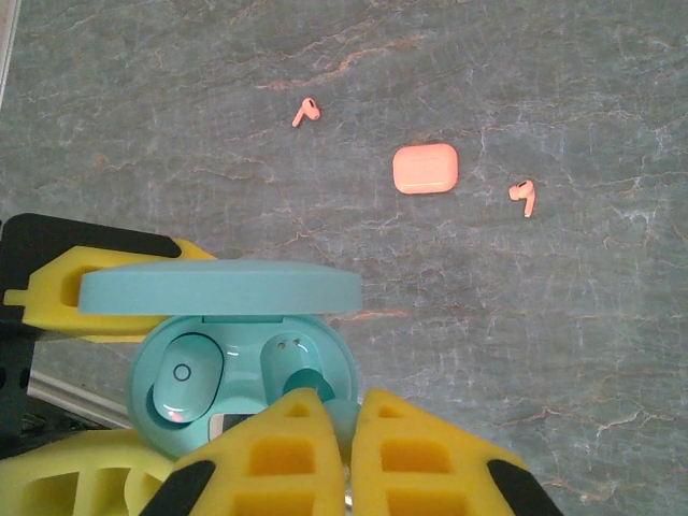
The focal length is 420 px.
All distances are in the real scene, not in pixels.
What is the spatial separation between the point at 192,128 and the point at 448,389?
15.43 inches

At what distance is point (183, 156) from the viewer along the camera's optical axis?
47.6 cm

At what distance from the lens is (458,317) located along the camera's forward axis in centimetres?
40.1

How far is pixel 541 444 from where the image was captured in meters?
0.382

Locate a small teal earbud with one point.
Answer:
[304,383]

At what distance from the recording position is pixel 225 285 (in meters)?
0.077

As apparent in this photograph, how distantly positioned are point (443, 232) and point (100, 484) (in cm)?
35.1

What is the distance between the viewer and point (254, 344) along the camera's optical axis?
0.110m

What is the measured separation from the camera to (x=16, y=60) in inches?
21.20

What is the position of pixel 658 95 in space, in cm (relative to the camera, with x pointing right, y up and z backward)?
(26.9, 13.8, -36.2)

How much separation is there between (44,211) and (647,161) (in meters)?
0.666

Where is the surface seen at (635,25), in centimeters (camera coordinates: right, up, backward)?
(25.3, 20.2, -36.6)

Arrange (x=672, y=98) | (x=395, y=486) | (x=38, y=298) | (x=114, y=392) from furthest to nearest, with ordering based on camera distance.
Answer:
(x=114, y=392) > (x=672, y=98) > (x=38, y=298) > (x=395, y=486)

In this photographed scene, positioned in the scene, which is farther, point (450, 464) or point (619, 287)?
point (619, 287)

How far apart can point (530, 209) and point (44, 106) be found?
0.588 meters

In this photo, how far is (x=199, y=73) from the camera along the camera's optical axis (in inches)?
18.59

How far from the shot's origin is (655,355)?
360mm

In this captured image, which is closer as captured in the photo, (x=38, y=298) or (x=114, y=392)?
(x=38, y=298)
